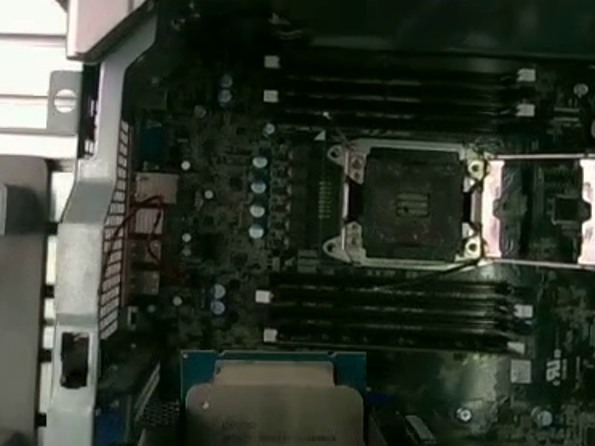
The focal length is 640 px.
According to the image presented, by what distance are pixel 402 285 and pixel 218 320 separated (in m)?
0.110

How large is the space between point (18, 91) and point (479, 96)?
0.286 m

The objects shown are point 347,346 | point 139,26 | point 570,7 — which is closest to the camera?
point 139,26

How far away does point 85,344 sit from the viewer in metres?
0.224

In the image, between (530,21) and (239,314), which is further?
(239,314)

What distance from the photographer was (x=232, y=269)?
0.376 metres

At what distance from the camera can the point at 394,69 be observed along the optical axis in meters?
0.382

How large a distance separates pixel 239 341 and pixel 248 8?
0.189 m

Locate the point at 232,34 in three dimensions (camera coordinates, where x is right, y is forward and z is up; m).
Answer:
(-0.036, 0.349, 0.106)

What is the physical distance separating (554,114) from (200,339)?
0.250 meters

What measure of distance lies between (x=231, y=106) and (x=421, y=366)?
7.50 inches

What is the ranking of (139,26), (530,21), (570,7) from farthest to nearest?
(530,21) → (570,7) → (139,26)

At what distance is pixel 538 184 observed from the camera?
39.1 centimetres

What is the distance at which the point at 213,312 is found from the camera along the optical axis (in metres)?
0.368

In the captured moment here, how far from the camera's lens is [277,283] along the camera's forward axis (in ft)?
1.231

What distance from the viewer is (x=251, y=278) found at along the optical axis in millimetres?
377

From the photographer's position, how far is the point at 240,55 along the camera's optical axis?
1.211 feet

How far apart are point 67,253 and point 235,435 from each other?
0.342ft

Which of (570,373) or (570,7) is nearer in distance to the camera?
(570,7)

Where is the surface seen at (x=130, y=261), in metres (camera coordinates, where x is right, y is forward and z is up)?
(-0.093, 0.349, -0.021)

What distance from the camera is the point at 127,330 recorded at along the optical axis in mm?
344

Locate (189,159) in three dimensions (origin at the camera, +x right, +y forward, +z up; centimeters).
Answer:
(-6.4, 37.3, 3.8)

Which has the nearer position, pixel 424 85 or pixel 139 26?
pixel 139 26
